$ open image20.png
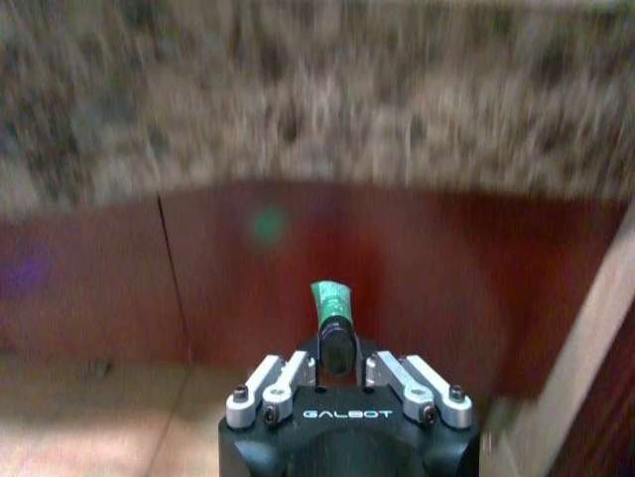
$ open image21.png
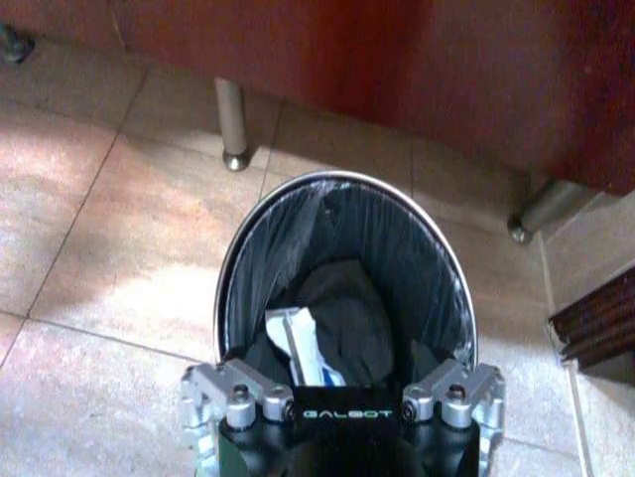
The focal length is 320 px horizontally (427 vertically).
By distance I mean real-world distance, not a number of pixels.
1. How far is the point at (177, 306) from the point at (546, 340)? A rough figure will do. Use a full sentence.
The estimated distance from the point at (546, 340) to the point at (177, 306) is 68 centimetres.
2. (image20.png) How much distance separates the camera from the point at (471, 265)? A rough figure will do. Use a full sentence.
The z-distance from the camera to the point at (471, 265) is 54 centimetres.
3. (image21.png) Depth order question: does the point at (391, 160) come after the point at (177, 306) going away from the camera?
yes
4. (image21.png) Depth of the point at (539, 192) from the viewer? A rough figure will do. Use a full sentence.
The distance between the camera and the point at (539, 192) comes out to 63 centimetres.
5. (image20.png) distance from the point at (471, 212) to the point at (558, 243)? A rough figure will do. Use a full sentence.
A string stretched from the point at (471, 212) to the point at (558, 243) would measure 15 centimetres.
